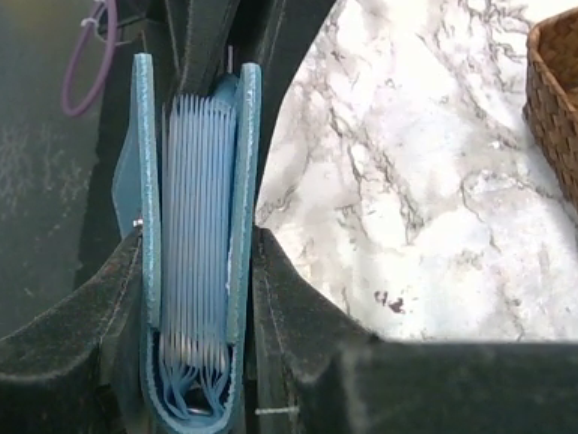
camera-to-spot at pixel (194,33) distance: 15.8 cm.
camera-to-spot at pixel (93,99) distance: 55.2 cm.
camera-to-spot at pixel (212,395) distance: 11.3 cm.
camera-to-spot at pixel (119,361) distance: 8.5 cm.
